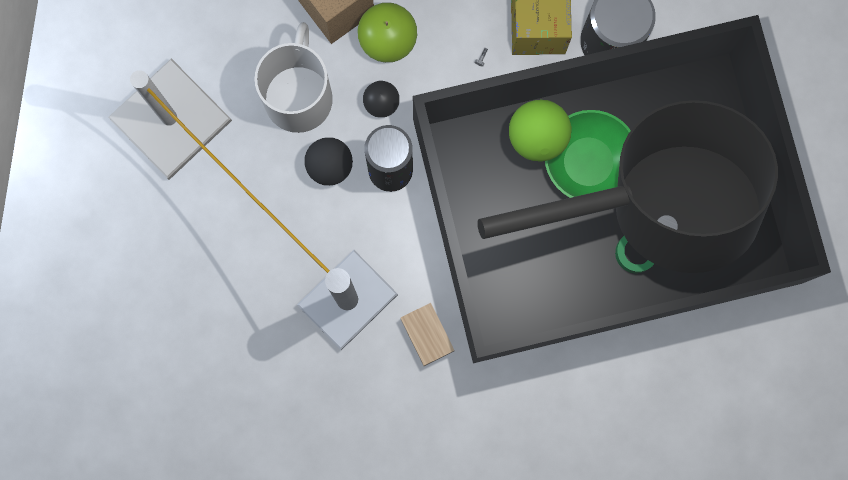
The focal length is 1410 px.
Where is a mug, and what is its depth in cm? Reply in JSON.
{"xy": [294, 85], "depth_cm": 169.5}
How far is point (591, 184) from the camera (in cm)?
167.7
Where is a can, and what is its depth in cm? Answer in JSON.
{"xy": [389, 158], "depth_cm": 155.1}
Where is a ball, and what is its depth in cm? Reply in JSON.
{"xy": [328, 161], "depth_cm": 162.9}
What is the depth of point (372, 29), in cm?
164.5
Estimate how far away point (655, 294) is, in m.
1.663
